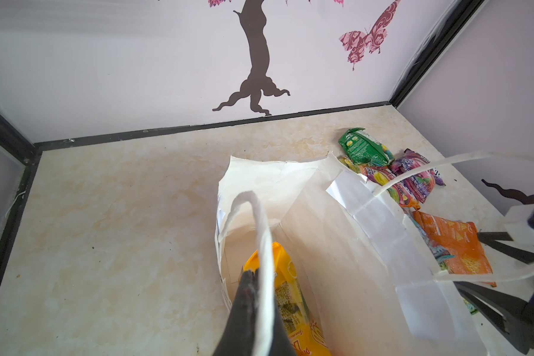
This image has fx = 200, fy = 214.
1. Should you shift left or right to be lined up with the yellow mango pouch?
right
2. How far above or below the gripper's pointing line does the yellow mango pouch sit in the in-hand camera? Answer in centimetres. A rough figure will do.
19 centimeters down
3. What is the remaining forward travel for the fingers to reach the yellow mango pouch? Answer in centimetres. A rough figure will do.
8 centimeters
